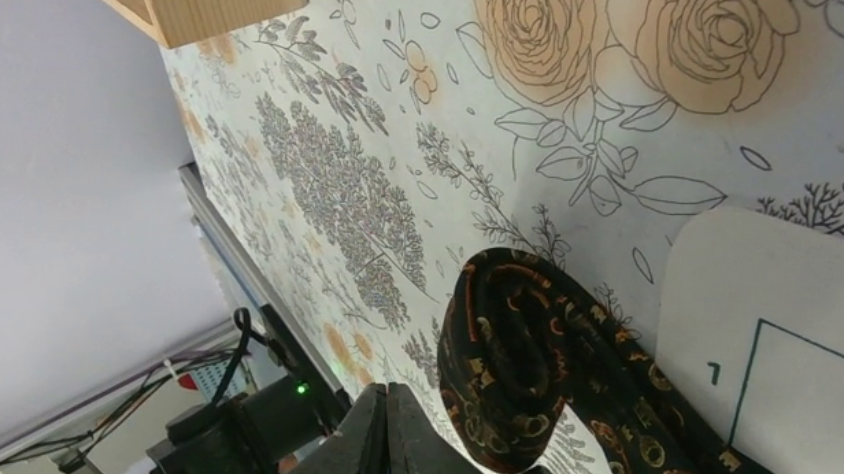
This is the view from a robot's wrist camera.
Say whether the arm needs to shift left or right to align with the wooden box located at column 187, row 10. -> Left.
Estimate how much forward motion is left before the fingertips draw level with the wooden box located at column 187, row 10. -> Around 115 mm.
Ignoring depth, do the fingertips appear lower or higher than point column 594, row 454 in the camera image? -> Higher.
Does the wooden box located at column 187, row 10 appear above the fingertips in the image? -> Yes.
